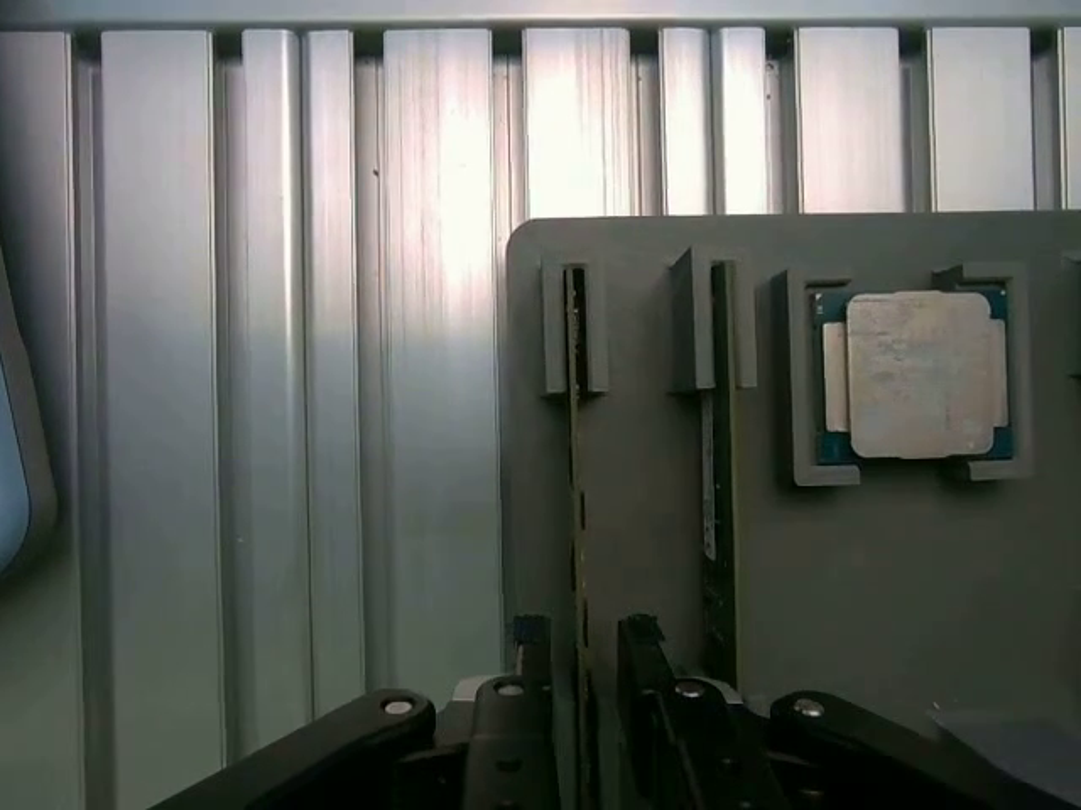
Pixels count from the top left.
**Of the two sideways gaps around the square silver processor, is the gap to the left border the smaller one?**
no

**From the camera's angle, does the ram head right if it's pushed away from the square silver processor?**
no

